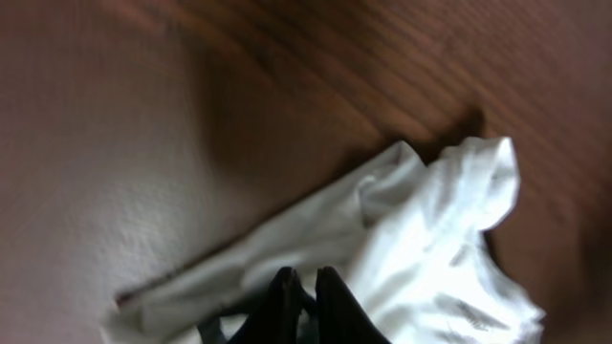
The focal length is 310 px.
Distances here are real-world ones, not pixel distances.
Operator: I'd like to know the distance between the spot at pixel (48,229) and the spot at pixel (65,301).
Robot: I'd say 0.040 metres.
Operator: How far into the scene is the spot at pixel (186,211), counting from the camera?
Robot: That's 0.169 metres.
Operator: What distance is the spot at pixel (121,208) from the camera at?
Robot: Estimated at 0.160 metres.
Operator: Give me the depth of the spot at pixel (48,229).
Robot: Roughly 0.152 metres.
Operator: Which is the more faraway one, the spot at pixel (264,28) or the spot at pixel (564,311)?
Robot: The spot at pixel (564,311) is the more distant one.
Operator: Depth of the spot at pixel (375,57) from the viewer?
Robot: It's roughly 0.185 metres from the lens.
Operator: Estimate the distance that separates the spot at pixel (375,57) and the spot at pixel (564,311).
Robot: Somewhere around 0.293 metres.
